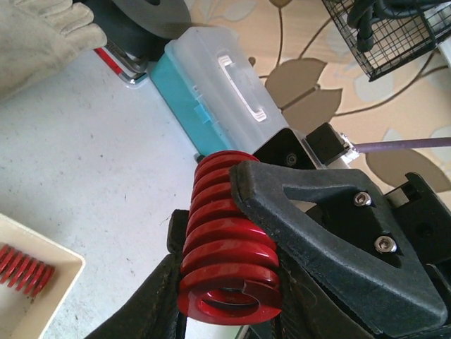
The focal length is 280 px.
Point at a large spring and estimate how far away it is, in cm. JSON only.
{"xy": [225, 244], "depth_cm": 7.5}
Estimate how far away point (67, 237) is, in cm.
31.8
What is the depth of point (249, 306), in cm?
8.1
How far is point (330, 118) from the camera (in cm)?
53.6
